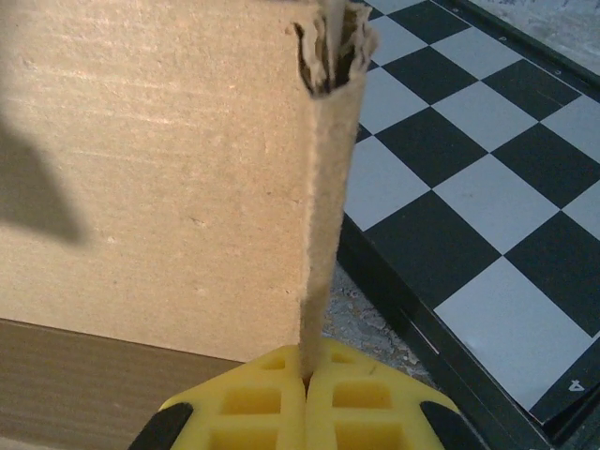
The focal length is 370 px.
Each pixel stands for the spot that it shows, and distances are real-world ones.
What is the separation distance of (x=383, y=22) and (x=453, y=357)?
0.20 metres

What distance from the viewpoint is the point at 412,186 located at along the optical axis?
0.16 m

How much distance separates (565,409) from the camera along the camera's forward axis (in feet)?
0.38

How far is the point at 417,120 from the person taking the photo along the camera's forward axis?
0.18 metres

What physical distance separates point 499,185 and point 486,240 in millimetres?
32

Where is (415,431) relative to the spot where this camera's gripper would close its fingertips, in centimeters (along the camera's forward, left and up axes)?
(-3.8, -1.6, 0.4)

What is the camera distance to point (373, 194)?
0.520ft

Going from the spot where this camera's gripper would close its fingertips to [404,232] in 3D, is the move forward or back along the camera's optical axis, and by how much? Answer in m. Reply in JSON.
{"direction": "forward", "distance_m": 0.056}

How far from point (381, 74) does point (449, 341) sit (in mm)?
146

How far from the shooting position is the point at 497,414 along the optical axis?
12.6cm

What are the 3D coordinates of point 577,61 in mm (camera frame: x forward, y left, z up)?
(287, -219, 130)

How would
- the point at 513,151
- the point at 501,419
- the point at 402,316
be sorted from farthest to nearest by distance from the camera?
the point at 513,151, the point at 402,316, the point at 501,419

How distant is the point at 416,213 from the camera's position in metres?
0.15

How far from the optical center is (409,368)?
15.9cm

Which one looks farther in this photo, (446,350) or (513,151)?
(513,151)

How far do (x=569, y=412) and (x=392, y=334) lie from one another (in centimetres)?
6.8

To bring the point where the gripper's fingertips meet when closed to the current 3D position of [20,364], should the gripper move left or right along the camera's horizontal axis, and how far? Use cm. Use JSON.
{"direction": "left", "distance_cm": 11.7}

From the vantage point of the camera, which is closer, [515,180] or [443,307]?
[443,307]

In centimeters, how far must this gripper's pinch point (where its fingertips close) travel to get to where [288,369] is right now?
1.8

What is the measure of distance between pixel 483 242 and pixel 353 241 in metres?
0.05

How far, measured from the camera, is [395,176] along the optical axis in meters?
0.16

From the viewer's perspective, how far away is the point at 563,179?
0.17 meters

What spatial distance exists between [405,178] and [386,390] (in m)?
0.11

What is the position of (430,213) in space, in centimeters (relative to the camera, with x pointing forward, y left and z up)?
(15.4, -5.5, 0.5)

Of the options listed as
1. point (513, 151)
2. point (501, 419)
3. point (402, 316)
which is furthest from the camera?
point (513, 151)

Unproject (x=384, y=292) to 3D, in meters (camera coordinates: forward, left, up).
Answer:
(0.156, -0.036, -0.029)

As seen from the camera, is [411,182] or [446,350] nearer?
[446,350]
